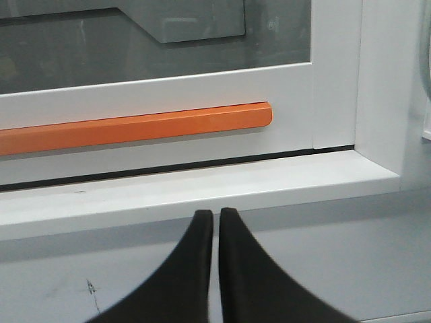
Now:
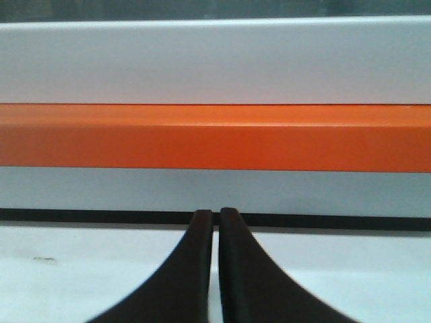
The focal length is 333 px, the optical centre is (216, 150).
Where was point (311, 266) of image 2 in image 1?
[193, 176]
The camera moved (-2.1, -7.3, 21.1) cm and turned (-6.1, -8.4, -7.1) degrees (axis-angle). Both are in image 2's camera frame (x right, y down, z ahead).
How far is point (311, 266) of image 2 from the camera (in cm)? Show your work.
Same point in image 1: (193, 176)
Lens distortion: small
With the camera's turn undone = (193, 176) rotated by (6.1, 8.4, 7.1) degrees = (241, 141)
Shift in y = 141 - 266 = -125 px
Pixels from centre = 141 - 150 = -9 px
Depth = (focal length * move down - pixels from centre * move ahead) / shift = (333 * (-7.3) - (-9) * 21.1) / (-125) = (-2430.9 - (-189.9)) / (-125) = -2241 / (-125) = 17.9 cm
